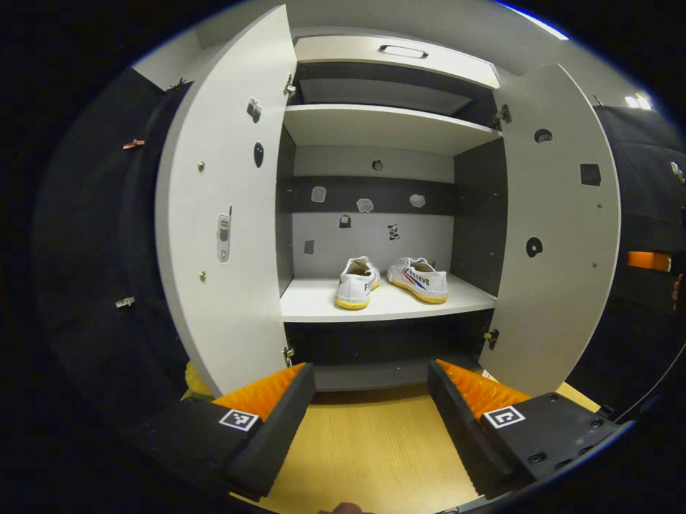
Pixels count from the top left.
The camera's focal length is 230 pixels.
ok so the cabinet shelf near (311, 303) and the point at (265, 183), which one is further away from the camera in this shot the cabinet shelf near (311, 303)
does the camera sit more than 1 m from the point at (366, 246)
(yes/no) no
